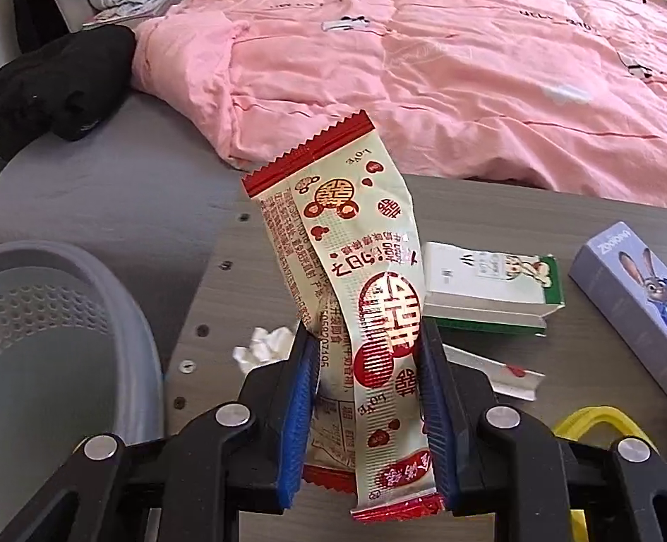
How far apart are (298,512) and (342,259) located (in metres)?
0.138

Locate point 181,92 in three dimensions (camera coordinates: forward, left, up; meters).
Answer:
(0.549, 0.219, 0.246)

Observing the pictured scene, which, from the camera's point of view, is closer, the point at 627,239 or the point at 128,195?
the point at 627,239

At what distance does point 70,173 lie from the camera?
0.566 m

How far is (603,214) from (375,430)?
10.91 inches

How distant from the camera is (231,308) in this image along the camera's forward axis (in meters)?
0.254

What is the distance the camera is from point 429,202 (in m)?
0.300

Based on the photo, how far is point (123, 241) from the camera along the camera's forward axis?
0.485 m

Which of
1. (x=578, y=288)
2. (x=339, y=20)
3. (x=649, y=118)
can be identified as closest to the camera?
(x=578, y=288)

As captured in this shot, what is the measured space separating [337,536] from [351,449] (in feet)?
0.338

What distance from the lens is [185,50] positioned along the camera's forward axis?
56.4 cm

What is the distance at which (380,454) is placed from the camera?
0.347ft

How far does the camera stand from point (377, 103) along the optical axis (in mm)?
548

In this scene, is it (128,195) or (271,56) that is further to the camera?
(271,56)

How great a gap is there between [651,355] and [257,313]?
23.5 centimetres

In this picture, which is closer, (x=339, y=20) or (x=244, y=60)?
(x=244, y=60)

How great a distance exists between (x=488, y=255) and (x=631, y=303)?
0.092 meters

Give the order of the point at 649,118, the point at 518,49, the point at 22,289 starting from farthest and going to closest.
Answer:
1. the point at 518,49
2. the point at 649,118
3. the point at 22,289

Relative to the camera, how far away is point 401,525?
0.580 feet

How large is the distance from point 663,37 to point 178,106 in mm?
1133

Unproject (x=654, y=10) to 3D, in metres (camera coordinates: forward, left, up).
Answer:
(0.947, -1.058, 0.850)

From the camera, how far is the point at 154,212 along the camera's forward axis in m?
0.503

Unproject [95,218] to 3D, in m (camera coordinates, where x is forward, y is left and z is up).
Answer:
(0.507, 0.314, 0.063)
